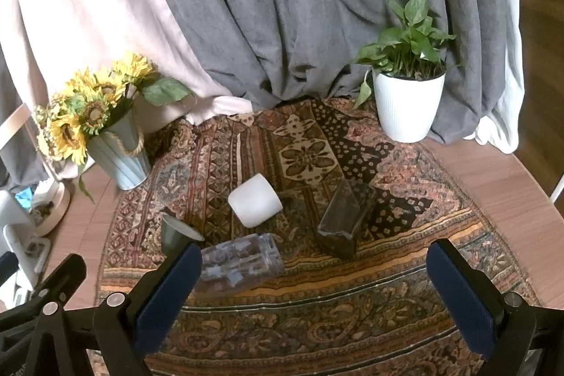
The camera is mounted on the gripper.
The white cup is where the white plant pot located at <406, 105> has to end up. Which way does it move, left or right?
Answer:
left
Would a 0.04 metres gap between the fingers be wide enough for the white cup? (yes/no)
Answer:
No
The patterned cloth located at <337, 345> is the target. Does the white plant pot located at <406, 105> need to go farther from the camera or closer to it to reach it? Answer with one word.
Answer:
closer
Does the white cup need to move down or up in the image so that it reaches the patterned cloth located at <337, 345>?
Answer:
down
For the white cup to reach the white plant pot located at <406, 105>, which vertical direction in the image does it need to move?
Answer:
up
